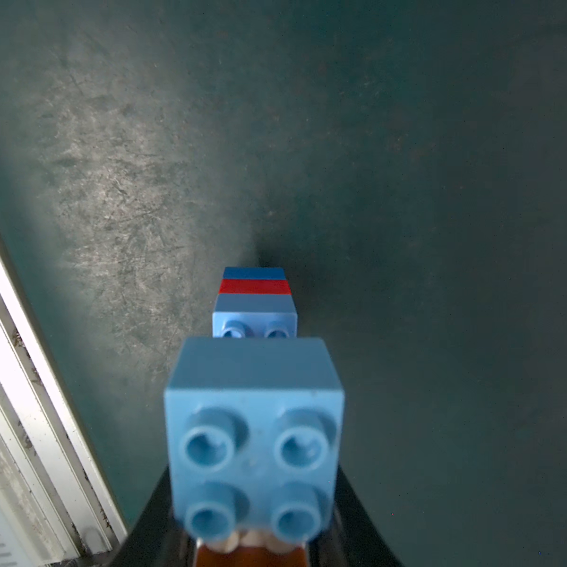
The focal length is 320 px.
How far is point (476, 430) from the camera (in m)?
0.248
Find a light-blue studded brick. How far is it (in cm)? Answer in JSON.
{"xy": [255, 398], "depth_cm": 5.7}
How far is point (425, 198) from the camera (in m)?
0.198
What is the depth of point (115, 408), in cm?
24.2
